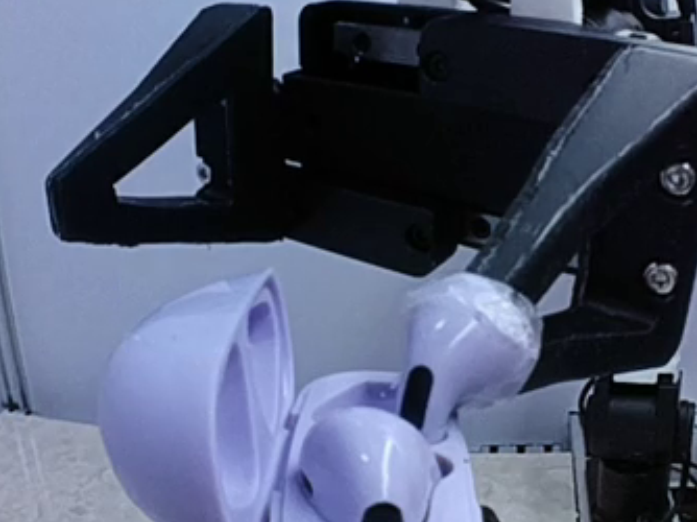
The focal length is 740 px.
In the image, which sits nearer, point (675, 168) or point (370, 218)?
point (675, 168)

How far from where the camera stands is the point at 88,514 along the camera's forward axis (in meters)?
0.667

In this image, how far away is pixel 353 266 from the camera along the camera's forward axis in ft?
2.645

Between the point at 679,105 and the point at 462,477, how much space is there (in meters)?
0.079

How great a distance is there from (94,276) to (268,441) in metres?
0.874

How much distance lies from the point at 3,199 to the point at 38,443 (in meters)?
0.322

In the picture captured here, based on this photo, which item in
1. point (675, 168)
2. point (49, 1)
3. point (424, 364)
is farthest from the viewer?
point (49, 1)

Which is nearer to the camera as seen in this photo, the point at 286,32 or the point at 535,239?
the point at 535,239

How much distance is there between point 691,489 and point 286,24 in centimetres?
62.5

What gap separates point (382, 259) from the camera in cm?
18.9

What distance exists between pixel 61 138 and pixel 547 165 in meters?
0.850

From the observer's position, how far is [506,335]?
0.308 ft

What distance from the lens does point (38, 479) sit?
2.392 feet

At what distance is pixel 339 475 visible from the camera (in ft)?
0.222

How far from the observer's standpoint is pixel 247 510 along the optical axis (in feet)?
0.229

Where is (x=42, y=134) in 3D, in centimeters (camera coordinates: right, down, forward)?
(-38.5, -15.1, 86.3)

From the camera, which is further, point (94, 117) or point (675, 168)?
point (94, 117)

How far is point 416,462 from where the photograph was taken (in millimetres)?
68

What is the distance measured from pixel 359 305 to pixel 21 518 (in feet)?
1.397

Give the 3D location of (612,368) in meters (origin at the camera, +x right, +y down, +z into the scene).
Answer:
(0.052, 0.022, 0.141)

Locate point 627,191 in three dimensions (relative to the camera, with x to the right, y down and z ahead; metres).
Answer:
(0.045, -0.011, 0.114)

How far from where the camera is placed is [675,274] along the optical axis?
0.136 metres

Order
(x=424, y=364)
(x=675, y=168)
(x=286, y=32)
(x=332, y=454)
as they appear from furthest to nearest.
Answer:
1. (x=286, y=32)
2. (x=675, y=168)
3. (x=424, y=364)
4. (x=332, y=454)
